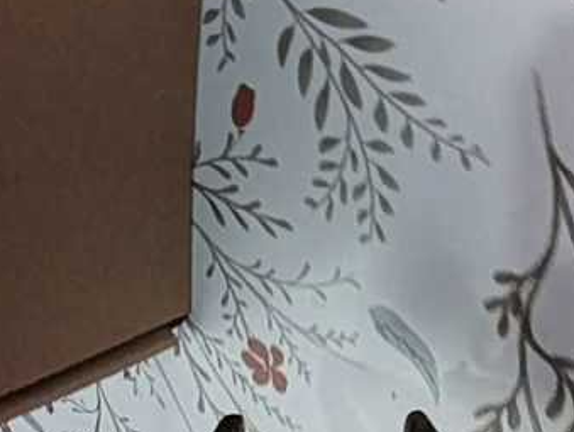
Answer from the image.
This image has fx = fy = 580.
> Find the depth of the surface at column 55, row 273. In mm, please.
111mm, roughly.
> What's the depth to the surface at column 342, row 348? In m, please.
Estimated at 0.126m.
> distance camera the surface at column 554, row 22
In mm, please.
Looks like 86mm.
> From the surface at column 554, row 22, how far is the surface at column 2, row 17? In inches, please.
About 3.7in, straight-line.
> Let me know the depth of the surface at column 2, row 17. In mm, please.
86mm from the camera.
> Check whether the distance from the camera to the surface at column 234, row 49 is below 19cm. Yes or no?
Yes
